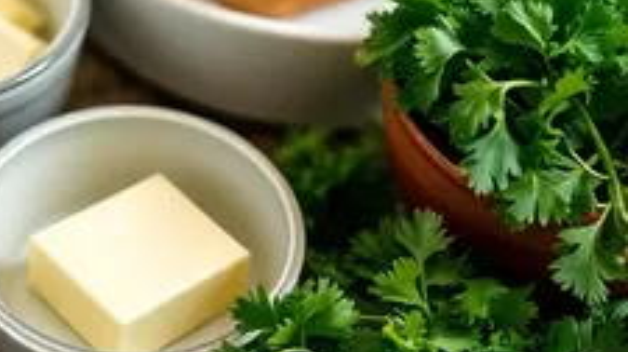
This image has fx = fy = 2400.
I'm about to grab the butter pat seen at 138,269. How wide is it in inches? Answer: around 1.8 in
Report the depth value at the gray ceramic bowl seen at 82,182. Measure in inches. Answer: around 27.6 in
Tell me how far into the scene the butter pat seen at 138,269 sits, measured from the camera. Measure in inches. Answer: around 25.6 in
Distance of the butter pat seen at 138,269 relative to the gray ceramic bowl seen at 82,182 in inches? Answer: around 2.2 in
